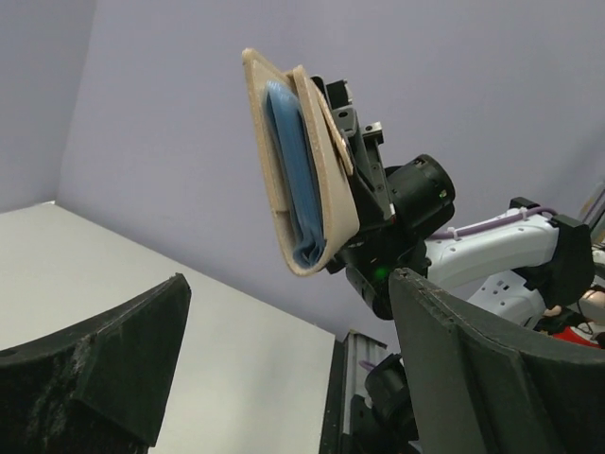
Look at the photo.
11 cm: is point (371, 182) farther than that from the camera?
yep
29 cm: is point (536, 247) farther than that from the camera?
yep
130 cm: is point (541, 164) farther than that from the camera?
nope
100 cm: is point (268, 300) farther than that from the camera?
nope
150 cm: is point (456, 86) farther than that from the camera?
nope
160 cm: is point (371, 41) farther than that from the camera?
nope
